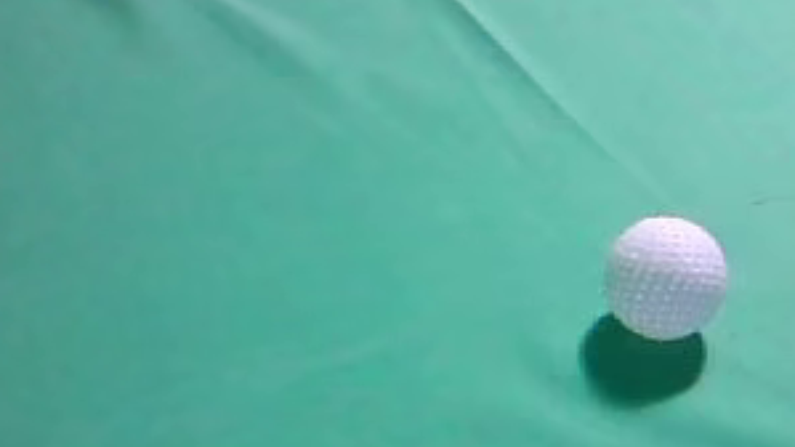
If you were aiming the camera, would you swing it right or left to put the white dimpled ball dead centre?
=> Right
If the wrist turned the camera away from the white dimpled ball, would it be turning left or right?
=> Left
